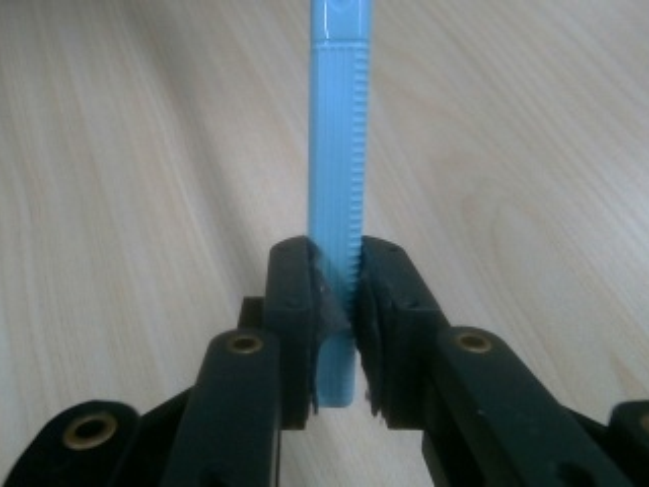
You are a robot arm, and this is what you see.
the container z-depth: can't see any container
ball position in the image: no ball visible
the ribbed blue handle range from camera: 9 centimeters
